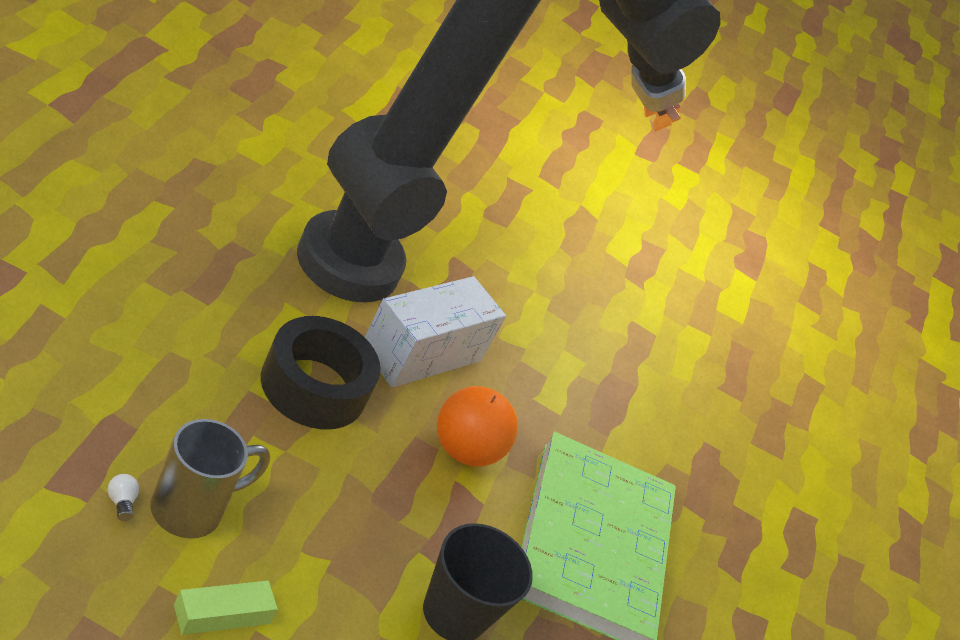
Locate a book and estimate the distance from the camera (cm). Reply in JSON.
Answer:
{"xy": [598, 540], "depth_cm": 146.5}

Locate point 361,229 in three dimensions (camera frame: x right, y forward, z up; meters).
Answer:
(-0.130, 1.569, 0.099)

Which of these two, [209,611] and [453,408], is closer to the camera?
[209,611]

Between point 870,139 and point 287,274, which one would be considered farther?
point 870,139

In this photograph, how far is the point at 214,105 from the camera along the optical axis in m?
1.765

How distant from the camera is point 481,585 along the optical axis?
136.8 centimetres

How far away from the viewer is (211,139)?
171.6 centimetres

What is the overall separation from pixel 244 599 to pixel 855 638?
68.6 centimetres

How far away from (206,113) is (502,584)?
28.87 inches

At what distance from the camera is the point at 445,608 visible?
1302 millimetres

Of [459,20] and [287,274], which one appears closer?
[459,20]

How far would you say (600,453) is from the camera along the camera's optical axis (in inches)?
61.33

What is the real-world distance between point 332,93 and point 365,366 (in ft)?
1.764

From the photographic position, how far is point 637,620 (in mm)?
1409

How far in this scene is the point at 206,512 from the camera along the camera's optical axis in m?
1.280

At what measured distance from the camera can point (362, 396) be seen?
4.748 feet

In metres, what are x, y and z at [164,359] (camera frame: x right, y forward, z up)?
(-0.319, 1.442, -0.040)

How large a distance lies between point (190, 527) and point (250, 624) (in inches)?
4.14
